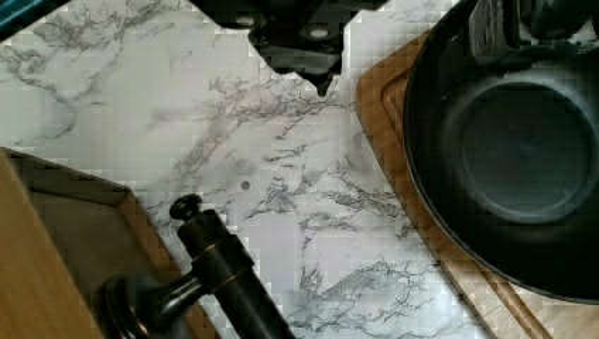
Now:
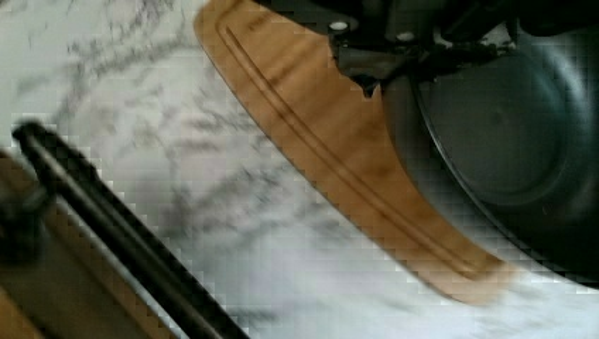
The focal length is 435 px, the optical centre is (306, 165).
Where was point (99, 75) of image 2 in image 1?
[240, 119]
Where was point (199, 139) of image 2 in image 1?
[338, 214]
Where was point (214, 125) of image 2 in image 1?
[355, 200]
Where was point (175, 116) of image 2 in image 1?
[316, 184]
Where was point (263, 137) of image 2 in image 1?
[410, 227]
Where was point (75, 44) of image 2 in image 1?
[218, 82]
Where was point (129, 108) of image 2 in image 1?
[267, 164]
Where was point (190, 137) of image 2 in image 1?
[327, 210]
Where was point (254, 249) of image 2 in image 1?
out of view
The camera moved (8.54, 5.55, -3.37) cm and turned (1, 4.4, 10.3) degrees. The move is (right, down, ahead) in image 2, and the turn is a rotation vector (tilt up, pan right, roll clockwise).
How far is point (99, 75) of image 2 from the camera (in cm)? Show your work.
In image 1: (240, 119)
Lens distortion: small
Corrected for the turn = (240, 119) rotated by (-1, -4.4, -10.3) degrees = (199, 142)
Disparity in x = 199 − 99 = 100 px
Pixels from centre = 199 − 306 = -107 px
Depth = (focal length × move right − pixels from centre × move ahead) / disparity = (435 × 8.54 − (-107) × (-3.37)) / 100 = (3714.9 − 360.59) / 100 = 3354.31 / 100 = 33.5 cm
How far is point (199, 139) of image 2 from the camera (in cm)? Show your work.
In image 1: (338, 214)
Lens distortion: small
Corrected for the turn = (338, 214) rotated by (-1, -4.4, -10.3) degrees = (314, 218)
Disparity in x = 314 − 199 = 115 px
Pixels from centre = 314 − 306 = 8 px
Depth = (focal length × move right − pixels from centre × move ahead) / disparity = (435 × 8.54 − 8 × (-3.37)) / 115 = (3714.9 − (-26.96)) / 115 = 3741.86 / 115 = 32.5 cm
